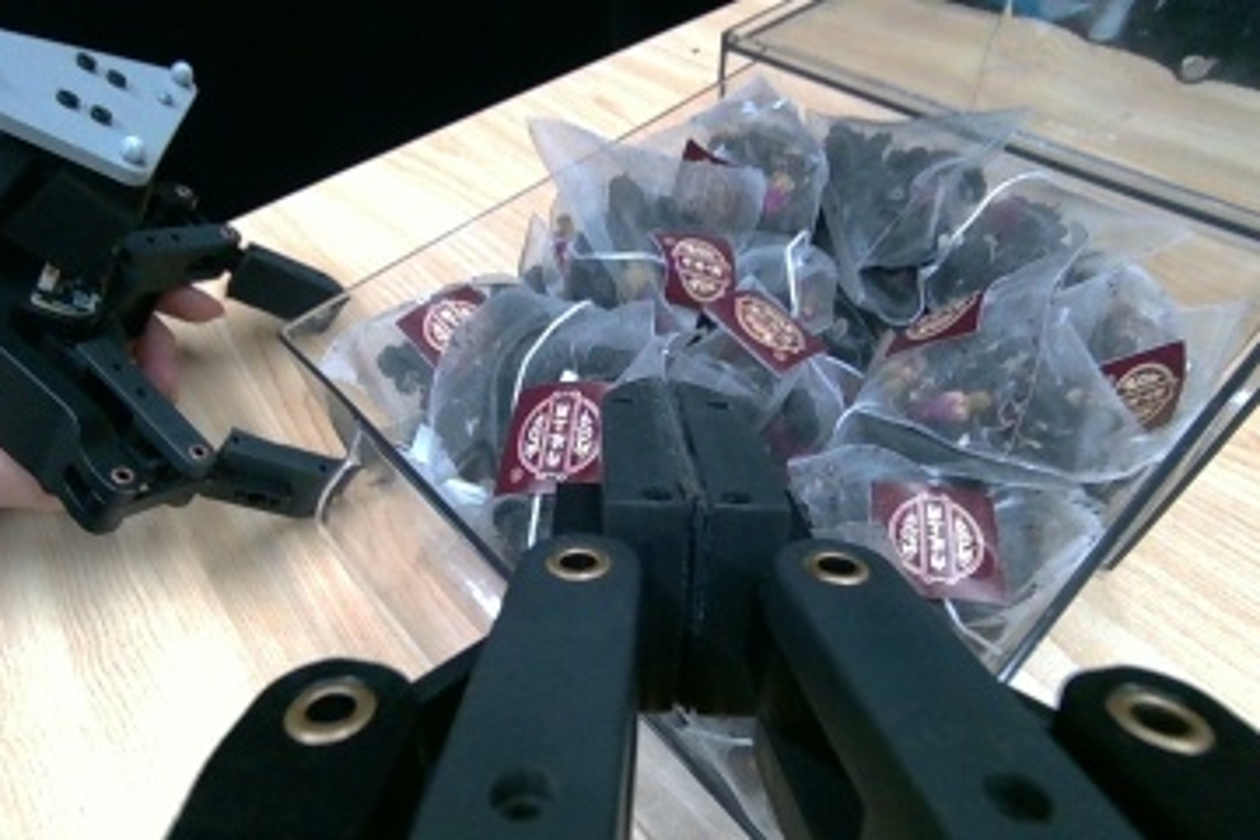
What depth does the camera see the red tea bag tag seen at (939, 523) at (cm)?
~12.5 cm
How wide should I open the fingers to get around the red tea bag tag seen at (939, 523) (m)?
~0.017 m
